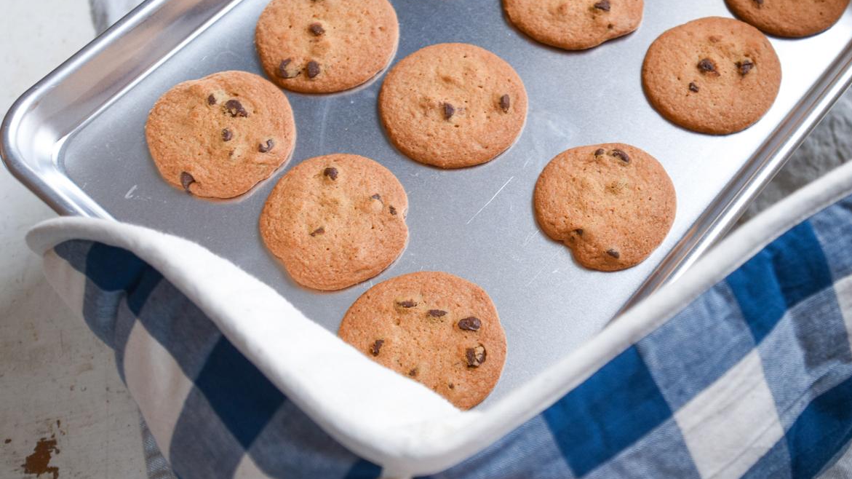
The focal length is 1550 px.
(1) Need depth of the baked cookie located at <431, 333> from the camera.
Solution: 30.6 inches
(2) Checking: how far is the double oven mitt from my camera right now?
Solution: 26.0 inches
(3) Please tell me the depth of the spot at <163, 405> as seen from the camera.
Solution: 26.8 inches
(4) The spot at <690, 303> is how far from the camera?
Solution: 25.8 inches
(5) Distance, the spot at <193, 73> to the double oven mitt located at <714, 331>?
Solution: 13.6 inches
